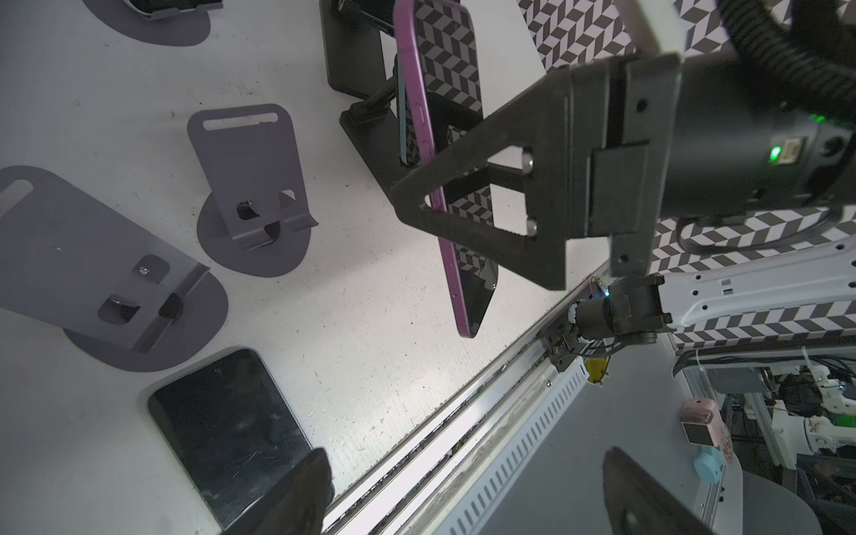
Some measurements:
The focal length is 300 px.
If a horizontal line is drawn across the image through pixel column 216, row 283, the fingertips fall below it.
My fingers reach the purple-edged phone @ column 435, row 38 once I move 0.8cm left, 11.8cm up and 9.2cm forward.
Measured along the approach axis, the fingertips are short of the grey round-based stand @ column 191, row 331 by 13.6cm.
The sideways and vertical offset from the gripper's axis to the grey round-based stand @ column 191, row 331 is 21.0cm left and 5.0cm down.
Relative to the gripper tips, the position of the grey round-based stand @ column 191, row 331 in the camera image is higher.
